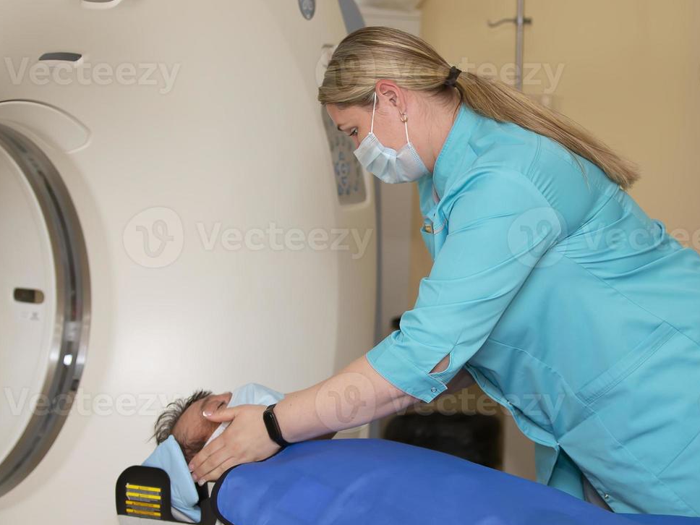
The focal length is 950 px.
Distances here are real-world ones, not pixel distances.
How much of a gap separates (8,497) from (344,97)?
883 mm

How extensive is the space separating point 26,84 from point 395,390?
28.8 inches

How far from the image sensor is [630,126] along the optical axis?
2.93m

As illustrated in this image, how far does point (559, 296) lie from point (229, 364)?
656mm

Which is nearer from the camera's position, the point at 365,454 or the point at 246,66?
the point at 365,454

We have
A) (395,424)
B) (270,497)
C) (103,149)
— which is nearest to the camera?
(270,497)

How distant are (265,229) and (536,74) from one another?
1.60 meters

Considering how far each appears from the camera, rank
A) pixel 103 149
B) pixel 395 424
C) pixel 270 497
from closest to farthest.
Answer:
pixel 270 497, pixel 103 149, pixel 395 424

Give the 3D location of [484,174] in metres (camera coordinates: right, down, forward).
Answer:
(0.18, -0.12, 1.24)

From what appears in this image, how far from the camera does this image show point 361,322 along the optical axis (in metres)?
1.89

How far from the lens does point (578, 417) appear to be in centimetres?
137

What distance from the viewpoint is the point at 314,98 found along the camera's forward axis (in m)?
1.76

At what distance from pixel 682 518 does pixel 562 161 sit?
0.49m

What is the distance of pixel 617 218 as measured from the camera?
1344 mm

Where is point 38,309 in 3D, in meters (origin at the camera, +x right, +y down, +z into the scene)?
(-0.58, 0.09, 1.79)

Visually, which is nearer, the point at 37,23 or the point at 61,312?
the point at 37,23

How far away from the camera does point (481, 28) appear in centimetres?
307

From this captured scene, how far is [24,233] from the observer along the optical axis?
177 cm

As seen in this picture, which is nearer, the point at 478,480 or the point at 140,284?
the point at 478,480

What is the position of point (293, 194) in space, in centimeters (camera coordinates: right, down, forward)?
(-10, -12, 173)

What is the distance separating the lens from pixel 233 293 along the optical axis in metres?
1.70

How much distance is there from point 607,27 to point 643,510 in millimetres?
1955

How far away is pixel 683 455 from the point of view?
4.26ft
